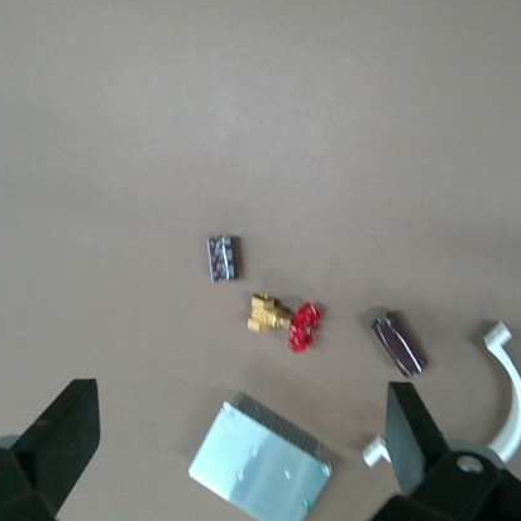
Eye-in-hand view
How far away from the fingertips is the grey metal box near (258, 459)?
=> It measures 39.6 centimetres.
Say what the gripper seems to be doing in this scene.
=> Approaching scattered parts, perhaps to pick one up.
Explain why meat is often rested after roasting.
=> Resting lets the juices settle back through the meat so fewer run out when it is cut.
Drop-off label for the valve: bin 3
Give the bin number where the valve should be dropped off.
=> The valve should go in bin 3.
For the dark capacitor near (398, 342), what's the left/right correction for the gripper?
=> Roughly 13.4 centimetres to the right.
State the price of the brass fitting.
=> Can't tell from the photo.
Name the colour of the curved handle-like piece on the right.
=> The curved piece is white.
